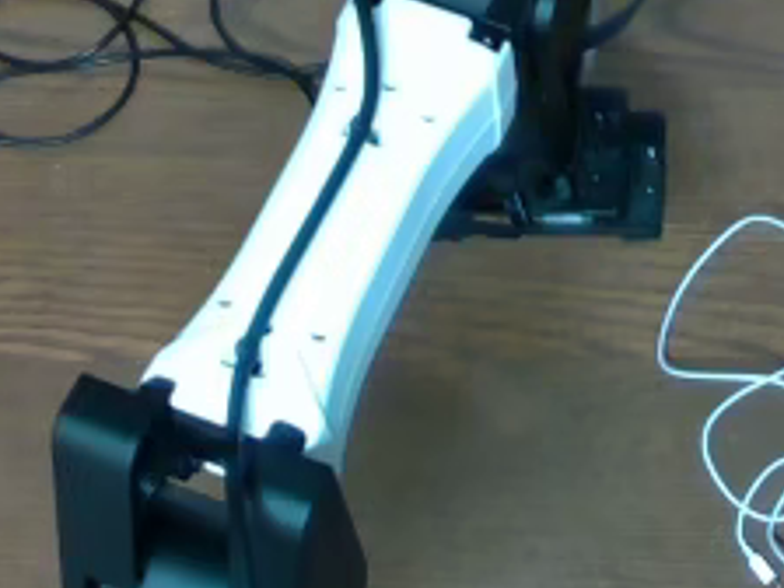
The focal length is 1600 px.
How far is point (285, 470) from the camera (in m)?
0.504
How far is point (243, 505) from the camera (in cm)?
50.1
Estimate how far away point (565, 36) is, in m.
0.623
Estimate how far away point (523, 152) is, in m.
0.703
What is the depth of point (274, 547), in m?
0.503
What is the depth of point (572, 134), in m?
0.734
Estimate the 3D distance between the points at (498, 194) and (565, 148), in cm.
3.9
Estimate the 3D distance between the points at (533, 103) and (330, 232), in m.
0.165
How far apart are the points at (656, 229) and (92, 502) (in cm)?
33.8
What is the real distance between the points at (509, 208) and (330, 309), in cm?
24.1
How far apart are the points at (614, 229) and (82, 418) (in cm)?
32.5
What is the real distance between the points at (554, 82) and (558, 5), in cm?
4.3
